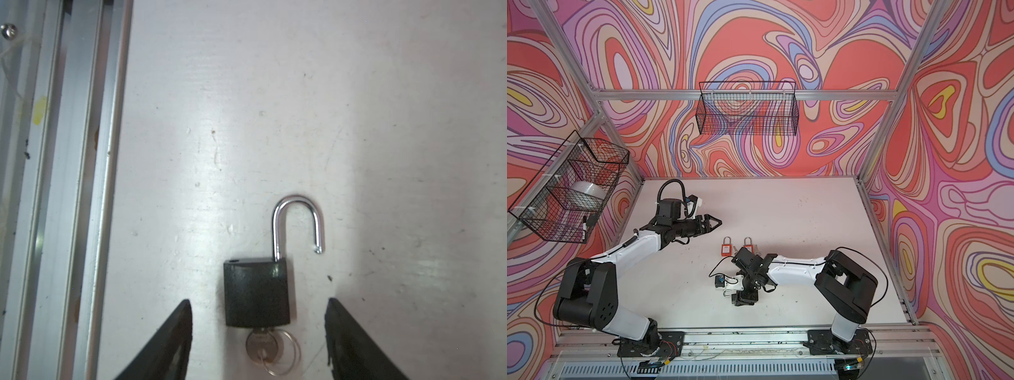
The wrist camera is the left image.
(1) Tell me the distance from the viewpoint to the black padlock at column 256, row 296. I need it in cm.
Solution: ~10.3 cm.
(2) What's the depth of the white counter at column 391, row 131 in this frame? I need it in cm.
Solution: ~11.1 cm.
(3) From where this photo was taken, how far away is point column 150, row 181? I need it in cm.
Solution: ~12.7 cm.
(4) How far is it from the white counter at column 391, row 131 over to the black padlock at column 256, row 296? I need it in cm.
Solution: ~10.4 cm.
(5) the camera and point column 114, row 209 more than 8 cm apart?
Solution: Yes.
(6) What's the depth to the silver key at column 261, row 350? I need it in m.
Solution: ~0.111 m.
